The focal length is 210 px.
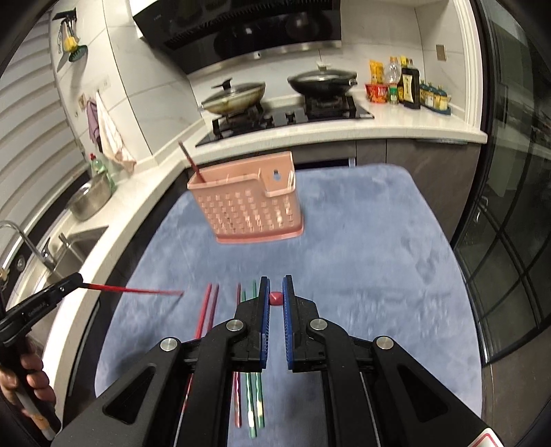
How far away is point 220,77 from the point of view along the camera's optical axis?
100.5 cm

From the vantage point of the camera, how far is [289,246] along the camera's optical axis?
1.316 ft

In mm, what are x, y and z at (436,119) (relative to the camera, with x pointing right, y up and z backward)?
(700, 493, -643)

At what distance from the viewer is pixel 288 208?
0.373 m

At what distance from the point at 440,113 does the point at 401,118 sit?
339 mm

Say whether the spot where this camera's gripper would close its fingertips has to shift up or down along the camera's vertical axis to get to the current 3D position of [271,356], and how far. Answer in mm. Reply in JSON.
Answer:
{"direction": "down", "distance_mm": 139}

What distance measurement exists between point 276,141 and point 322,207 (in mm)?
377

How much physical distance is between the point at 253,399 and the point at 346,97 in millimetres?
1035

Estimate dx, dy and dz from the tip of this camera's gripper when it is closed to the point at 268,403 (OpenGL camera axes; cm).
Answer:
(-1.3, -19.0, -8.3)

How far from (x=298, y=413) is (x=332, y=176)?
1.696 feet

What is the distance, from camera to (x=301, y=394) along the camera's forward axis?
21.4 centimetres

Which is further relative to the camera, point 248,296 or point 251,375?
point 248,296

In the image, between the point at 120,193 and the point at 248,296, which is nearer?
the point at 248,296

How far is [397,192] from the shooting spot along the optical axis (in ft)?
1.436

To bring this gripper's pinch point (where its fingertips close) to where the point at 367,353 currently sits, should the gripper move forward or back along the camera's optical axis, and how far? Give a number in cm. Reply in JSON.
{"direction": "back", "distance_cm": 7.0}

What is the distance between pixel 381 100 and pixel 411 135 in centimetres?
41.9

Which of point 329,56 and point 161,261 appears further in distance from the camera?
point 329,56

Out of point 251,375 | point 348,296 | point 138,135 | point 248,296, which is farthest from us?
point 138,135

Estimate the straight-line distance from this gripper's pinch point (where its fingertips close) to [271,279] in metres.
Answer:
0.233

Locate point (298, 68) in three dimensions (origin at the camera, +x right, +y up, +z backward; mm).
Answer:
(123, 918, -947)

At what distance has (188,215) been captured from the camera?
0.558 m

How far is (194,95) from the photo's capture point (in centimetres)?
108.3

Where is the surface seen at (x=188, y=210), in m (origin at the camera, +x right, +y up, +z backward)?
(-0.255, 0.060, -0.576)

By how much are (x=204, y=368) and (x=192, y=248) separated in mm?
444

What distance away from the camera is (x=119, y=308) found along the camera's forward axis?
37.3 centimetres

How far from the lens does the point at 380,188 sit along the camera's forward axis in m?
0.461

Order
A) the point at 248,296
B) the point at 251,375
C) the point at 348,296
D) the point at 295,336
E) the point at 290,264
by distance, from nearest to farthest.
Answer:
the point at 295,336
the point at 251,375
the point at 348,296
the point at 248,296
the point at 290,264
